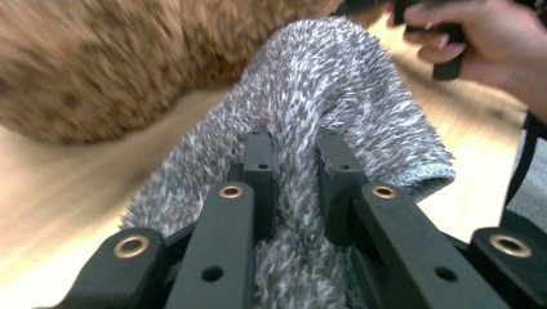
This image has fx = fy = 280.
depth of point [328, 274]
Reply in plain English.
Seen from the camera, point [328, 274] lies at a depth of 8.7 centimeters.
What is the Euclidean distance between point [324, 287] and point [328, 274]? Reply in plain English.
The distance of point [324, 287] from point [328, 274] is about 0.4 centimeters.
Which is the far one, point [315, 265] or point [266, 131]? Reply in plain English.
Of the two, point [315, 265] and point [266, 131], the farther is point [266, 131].
